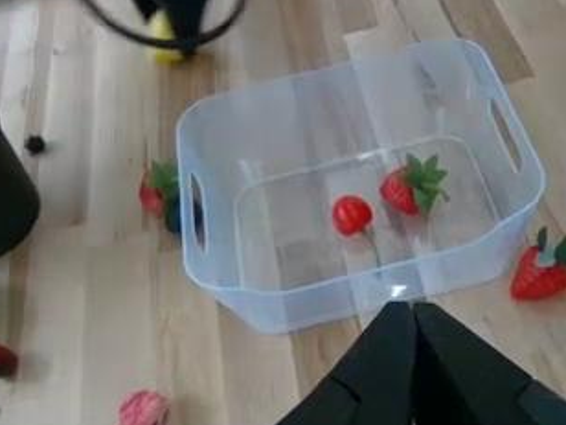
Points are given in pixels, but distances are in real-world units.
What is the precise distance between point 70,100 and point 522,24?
383mm

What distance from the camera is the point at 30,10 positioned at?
629mm

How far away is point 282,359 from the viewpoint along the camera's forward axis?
1.169 ft

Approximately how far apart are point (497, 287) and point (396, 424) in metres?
0.310

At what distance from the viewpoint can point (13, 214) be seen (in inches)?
17.39

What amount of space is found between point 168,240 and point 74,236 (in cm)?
7.3

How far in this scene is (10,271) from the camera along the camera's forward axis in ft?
1.464

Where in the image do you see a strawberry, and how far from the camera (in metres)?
(546, 267), 0.329 metres

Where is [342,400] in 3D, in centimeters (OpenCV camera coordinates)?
(0.7, 2.1, 6.7)

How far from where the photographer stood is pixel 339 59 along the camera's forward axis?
0.489 m

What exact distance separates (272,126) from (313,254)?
11.7 centimetres

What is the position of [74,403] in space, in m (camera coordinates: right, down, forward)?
(-0.124, 0.116, 0.375)

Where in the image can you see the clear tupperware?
(353, 186)

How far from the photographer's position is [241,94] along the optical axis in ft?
1.428

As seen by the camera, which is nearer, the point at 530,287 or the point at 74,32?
the point at 530,287

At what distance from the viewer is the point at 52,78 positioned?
1.838 ft

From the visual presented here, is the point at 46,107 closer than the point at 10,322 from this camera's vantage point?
No

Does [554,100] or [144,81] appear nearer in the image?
[554,100]

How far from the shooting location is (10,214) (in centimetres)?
43.9
